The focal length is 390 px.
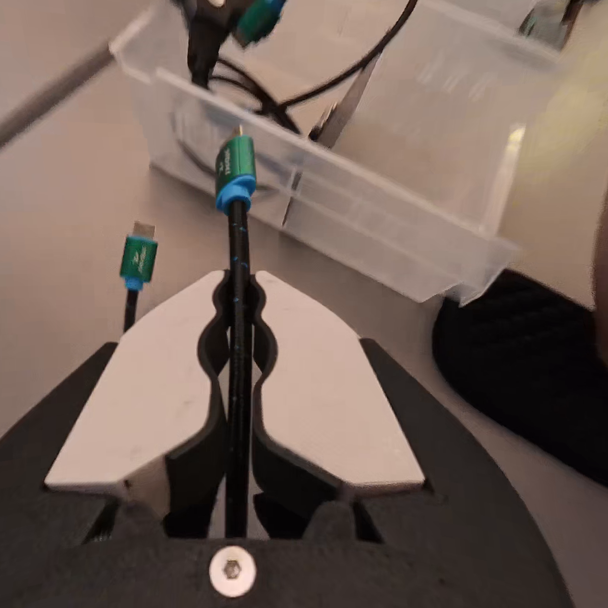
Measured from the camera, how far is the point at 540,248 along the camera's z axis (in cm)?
39.7

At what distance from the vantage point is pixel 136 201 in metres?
0.306

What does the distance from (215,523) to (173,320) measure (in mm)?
185

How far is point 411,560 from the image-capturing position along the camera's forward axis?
5.4cm

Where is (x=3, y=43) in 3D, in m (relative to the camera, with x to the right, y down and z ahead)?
(-0.298, -0.258, 0.338)

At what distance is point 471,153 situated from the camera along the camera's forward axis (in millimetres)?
419

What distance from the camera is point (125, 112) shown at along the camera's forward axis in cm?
34.2

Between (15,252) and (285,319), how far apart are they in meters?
0.268

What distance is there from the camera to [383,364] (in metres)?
0.092

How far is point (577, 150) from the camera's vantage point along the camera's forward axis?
47.8 centimetres

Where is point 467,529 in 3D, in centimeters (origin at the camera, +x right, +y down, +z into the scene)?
(2.3, 3.4, 6.3)

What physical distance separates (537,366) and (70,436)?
32.9 centimetres

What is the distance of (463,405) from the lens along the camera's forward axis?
1.014ft

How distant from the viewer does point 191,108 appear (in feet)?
0.815

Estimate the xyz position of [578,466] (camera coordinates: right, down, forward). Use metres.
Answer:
(0.186, 0.113, 0.306)
